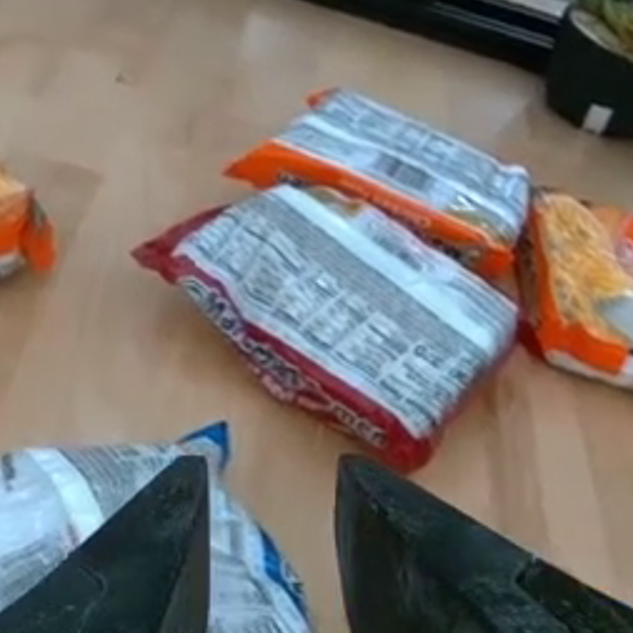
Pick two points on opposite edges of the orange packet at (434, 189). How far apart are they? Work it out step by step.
Real span ~ 12.5 cm
Edge pixels: (283, 131), (524, 224)
Apparent span = sqrt((524 - 283)**2 + (224 - 131)**2) = 258 px
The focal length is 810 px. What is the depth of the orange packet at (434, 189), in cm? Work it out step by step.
Depth = focal length * real span / apparent span = 810 * 12.5 / 258 = 39.2 cm
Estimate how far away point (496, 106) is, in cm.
54.4
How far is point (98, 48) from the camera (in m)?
0.473
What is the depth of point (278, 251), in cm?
32.8
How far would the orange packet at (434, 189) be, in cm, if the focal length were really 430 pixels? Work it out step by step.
Depth = focal length * real span / apparent span = 430 * 12.5 / 258 = 20.8 cm
